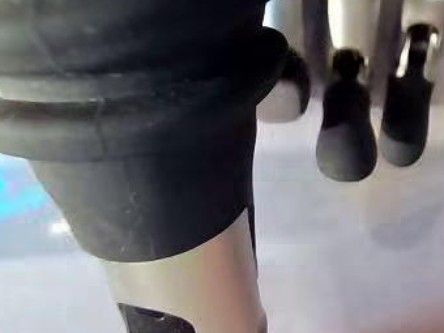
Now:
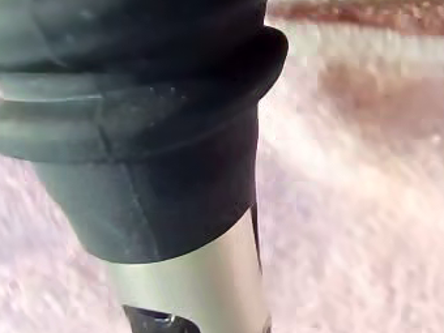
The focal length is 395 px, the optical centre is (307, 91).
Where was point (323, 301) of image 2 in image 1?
out of view
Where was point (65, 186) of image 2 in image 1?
on the gripper
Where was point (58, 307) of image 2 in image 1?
out of view
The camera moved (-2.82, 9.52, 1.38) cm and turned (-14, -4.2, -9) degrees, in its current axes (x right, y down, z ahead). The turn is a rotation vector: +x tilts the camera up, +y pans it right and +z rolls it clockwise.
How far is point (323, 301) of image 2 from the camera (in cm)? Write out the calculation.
Match in image 1: out of view, so can't triangulate
Estimated depth ≈ 13.8 cm
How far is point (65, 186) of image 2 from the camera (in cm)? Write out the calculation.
Match in image 1: it moves with the camera, so can't triangulate
Estimated depth ≈ 6.1 cm
